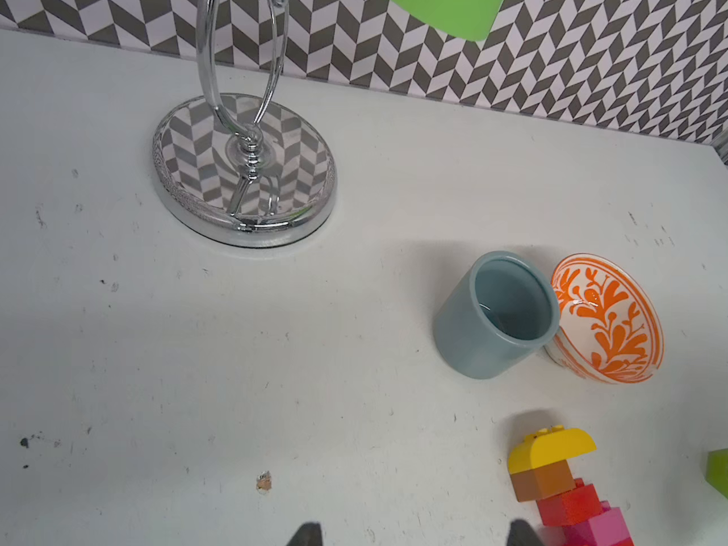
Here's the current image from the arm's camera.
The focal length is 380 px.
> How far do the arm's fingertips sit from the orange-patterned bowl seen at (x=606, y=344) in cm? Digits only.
33.7
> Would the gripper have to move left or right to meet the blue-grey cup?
right
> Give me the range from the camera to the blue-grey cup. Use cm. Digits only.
26.3
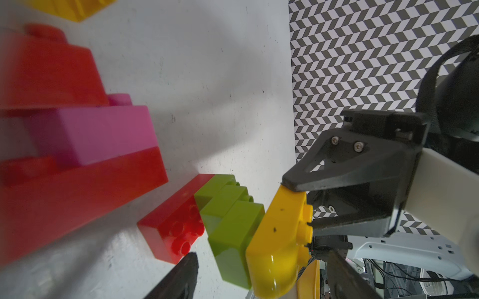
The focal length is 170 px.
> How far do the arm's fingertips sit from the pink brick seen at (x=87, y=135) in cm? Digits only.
9.1
